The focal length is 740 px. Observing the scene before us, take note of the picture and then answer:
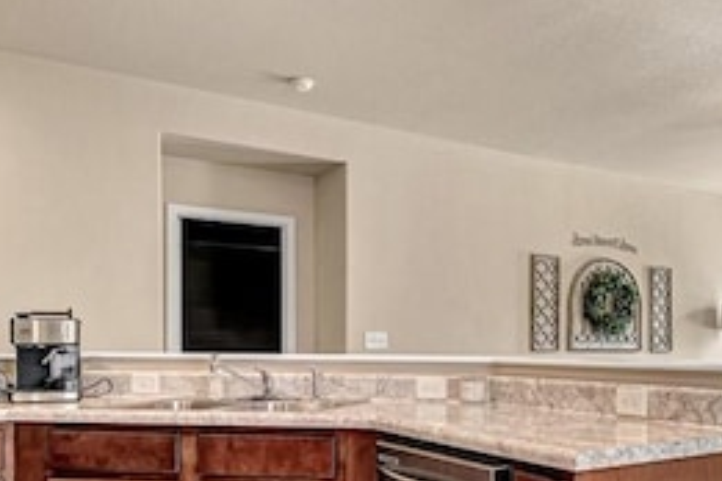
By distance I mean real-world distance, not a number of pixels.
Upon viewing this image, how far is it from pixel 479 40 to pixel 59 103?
225 centimetres

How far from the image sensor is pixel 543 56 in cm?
389

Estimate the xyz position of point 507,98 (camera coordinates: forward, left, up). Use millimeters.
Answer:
(4568, -917, 842)

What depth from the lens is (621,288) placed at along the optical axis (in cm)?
619

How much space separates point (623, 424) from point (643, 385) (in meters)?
0.15

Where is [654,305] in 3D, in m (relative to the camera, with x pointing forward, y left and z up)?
(6.39, -2.68, -0.58)

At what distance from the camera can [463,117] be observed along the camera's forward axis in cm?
499

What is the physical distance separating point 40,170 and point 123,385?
1572 millimetres

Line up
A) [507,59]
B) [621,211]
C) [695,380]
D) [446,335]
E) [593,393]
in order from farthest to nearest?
[621,211] > [446,335] > [507,59] > [593,393] > [695,380]

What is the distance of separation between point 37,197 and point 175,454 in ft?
7.45

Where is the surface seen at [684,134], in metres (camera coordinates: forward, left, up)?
(5.07, -2.30, 0.76)

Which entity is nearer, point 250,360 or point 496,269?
point 250,360

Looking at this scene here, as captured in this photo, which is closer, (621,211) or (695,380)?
(695,380)

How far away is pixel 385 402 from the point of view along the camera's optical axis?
2794 millimetres

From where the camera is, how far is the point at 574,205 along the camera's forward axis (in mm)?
6073

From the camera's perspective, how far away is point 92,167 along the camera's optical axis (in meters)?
4.51

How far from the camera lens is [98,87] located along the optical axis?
460 cm

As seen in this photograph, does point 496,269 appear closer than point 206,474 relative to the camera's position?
No

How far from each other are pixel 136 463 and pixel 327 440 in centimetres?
65

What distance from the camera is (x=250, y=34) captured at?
13.0 feet

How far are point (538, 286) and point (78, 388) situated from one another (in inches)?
142

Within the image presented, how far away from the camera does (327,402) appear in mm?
2939

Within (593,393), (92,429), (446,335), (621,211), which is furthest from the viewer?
(621,211)
